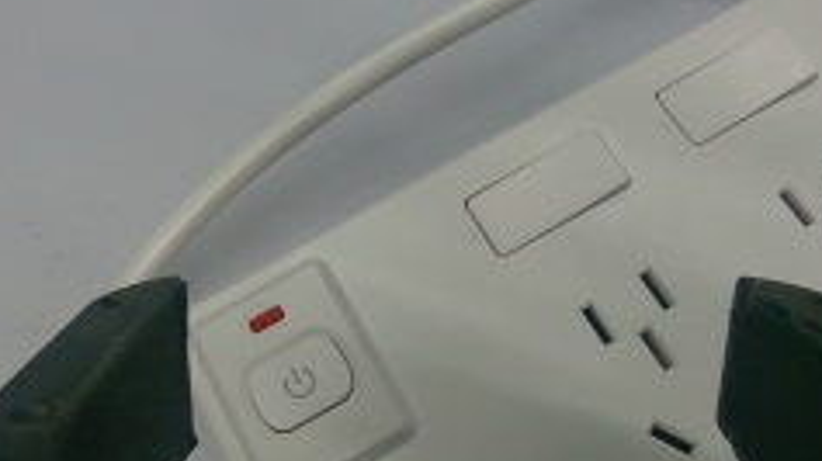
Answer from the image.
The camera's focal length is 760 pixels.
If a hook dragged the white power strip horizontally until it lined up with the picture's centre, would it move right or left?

Left.

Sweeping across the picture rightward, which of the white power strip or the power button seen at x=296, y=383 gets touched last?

The white power strip.

